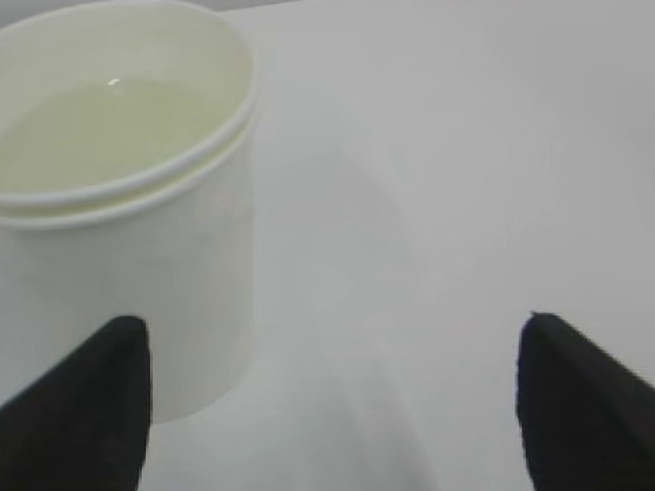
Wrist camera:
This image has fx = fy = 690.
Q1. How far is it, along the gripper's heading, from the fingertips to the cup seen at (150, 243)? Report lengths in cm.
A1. 1.7 centimetres ahead.

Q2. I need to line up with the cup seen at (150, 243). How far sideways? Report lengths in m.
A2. Roughly 0.035 metres to the left for the cup seen at (150, 243).

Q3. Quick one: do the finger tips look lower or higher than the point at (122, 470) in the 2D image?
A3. The finger tips are higher in the 2D image.

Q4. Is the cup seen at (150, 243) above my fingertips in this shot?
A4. Yes.

